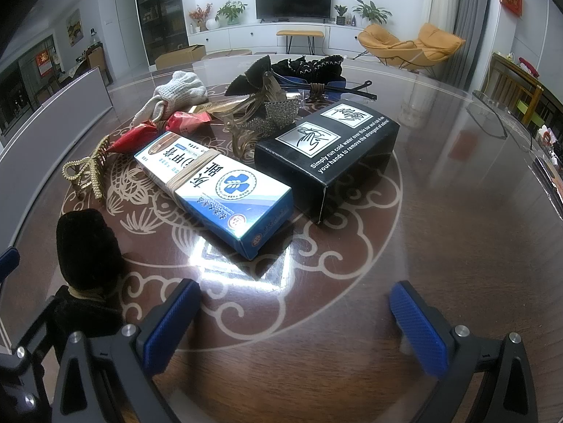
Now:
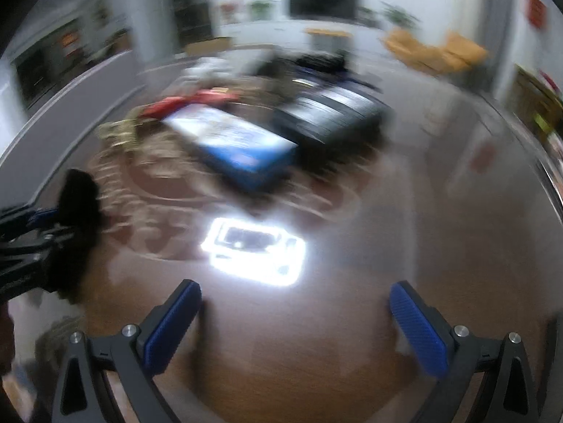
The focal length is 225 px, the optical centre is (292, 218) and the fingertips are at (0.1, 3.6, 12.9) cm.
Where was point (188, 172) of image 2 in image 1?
[165, 224]
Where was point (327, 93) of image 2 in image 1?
[326, 111]
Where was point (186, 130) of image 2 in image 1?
[157, 171]
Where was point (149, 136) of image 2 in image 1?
[118, 174]
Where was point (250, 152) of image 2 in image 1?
[240, 208]
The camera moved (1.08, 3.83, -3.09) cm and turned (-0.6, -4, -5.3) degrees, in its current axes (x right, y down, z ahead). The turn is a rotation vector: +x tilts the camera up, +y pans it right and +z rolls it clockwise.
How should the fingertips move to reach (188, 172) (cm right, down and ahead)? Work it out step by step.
Match in image 1: (165, 224)
Lens distortion: too large to triangulate
Estimated depth ≈ 19.9 cm
Right of the camera ≈ -10.2 cm
Down from the camera ≈ -4.4 cm
From the fingertips = (right, down, depth) - fingertips = (-10.2, -4.4, 19.9) - (0.1, 3.6, 12.9) = (-10.3, -8.0, 7.0) cm
Between the fingers? no
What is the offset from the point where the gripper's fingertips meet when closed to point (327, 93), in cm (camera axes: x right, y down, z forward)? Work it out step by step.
Match in image 1: (326, 111)
Lens distortion: too large to triangulate
Estimated depth ≈ 20.8 cm
Right of the camera ≈ 3.7 cm
Down from the camera ≈ -13.1 cm
From the fingertips = (right, down, depth) - fingertips = (3.7, -13.1, 20.8) - (0.1, 3.6, 12.9) = (3.6, -16.7, 7.9) cm
Between the fingers? no
